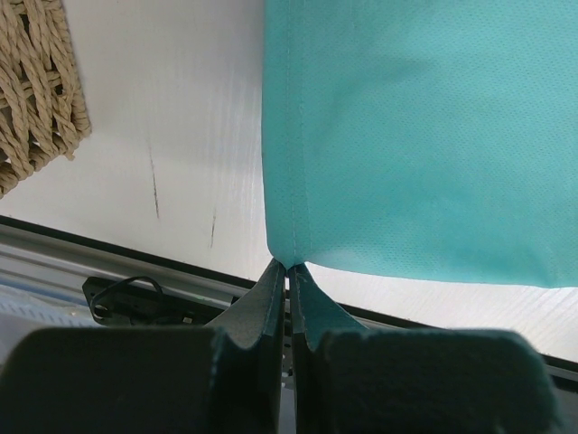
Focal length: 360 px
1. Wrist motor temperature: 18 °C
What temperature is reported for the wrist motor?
The wrist motor temperature is reported as 18 °C.
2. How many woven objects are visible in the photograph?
There is one woven object visible.
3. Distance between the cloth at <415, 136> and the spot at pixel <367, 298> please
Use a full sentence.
The straight-line distance between the cloth at <415, 136> and the spot at pixel <367, 298> is 144 mm.
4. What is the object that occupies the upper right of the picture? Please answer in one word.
Cloth
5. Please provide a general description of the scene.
A black gripper is positioned at the edge of a white surface, with its tips at the corner of a piece of teal fabric. A tan woven item rests on the same surface. Beyond the edge of the surface, a metallic rail and a black cable can be seen.
